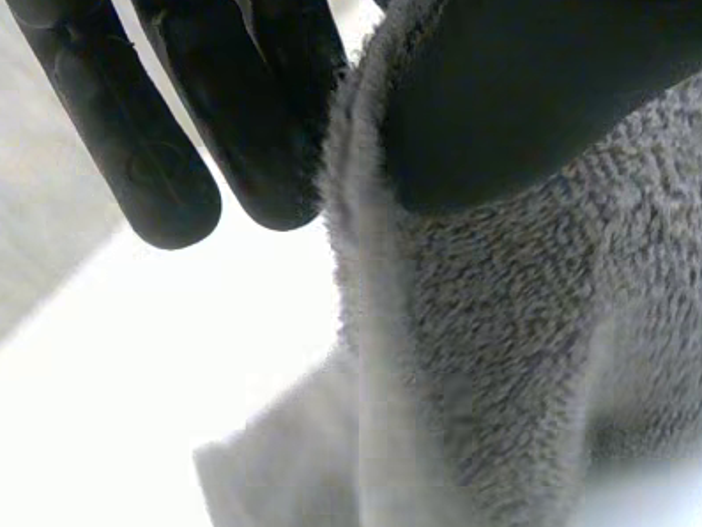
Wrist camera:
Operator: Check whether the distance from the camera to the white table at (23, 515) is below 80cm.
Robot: yes
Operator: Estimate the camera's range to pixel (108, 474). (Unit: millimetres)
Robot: 484mm
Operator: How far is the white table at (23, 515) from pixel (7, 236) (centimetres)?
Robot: 27.8cm
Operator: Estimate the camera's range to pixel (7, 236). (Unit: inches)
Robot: 26.0in
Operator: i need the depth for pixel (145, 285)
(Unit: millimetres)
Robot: 637mm
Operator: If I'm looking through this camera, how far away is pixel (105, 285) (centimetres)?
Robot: 67.4cm
